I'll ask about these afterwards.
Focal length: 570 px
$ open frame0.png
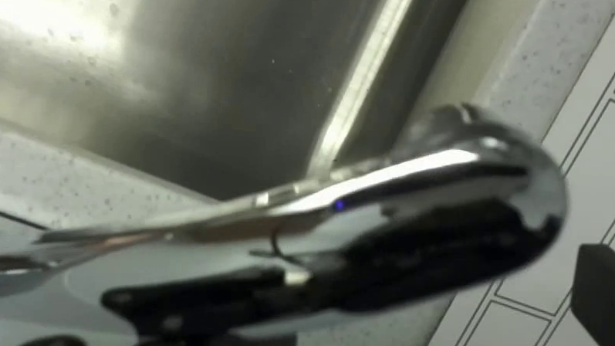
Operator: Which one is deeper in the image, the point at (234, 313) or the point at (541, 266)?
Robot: the point at (541, 266)
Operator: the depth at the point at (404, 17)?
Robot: 34.5cm
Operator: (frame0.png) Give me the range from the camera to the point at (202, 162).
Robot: 37.0cm
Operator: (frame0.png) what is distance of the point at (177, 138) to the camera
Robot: 36.7cm
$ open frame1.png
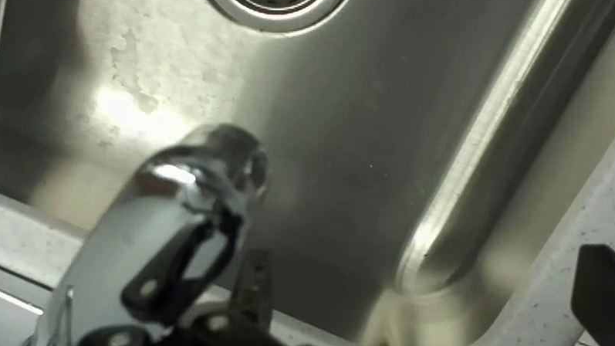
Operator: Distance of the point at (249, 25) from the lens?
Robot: 39.5cm
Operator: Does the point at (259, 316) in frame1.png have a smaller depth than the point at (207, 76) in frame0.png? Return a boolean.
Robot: true
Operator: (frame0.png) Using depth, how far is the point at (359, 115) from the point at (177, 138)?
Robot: 11.8cm
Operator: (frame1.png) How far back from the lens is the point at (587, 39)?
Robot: 32.3cm
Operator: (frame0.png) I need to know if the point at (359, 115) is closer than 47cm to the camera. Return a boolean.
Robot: true
